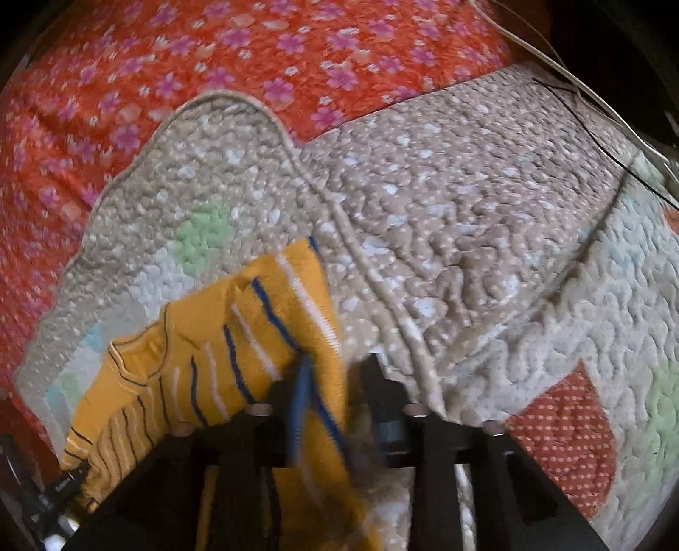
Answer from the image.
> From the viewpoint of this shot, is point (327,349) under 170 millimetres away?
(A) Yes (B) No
(A)
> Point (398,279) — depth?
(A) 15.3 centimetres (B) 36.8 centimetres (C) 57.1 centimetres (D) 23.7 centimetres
(A)
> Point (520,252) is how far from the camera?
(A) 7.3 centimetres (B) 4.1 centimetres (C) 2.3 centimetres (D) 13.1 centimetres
(D)
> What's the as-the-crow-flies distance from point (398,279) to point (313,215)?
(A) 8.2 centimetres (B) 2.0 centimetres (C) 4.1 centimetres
(A)
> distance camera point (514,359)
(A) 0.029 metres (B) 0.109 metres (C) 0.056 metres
(B)
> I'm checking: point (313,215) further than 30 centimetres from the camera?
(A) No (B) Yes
(A)
